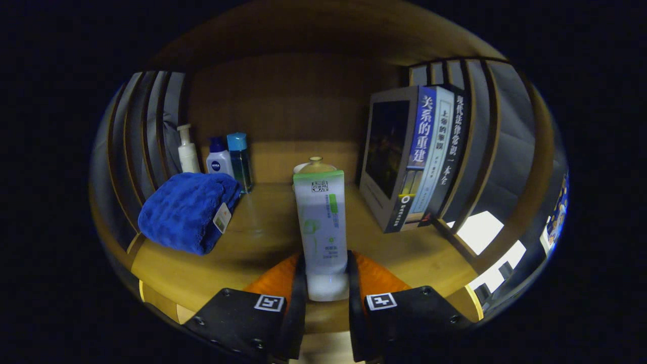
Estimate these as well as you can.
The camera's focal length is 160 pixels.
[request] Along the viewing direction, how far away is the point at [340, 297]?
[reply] 9.9 centimeters
